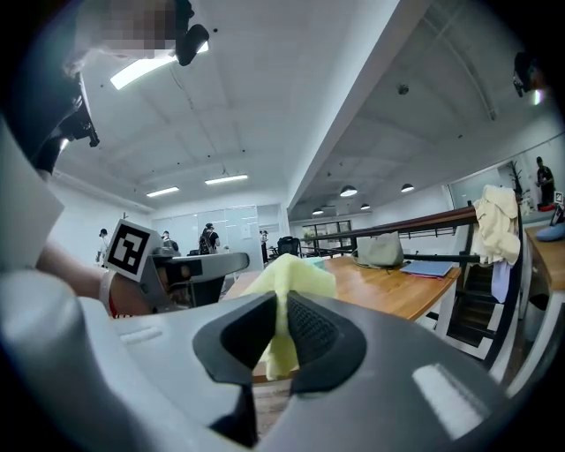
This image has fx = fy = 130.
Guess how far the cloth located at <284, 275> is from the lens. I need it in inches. 4.4
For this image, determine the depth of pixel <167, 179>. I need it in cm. 369.6
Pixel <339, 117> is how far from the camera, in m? 1.076
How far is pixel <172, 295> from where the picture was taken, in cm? 12.8
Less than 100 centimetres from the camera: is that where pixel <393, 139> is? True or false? false
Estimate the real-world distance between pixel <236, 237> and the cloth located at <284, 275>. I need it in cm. 427.6
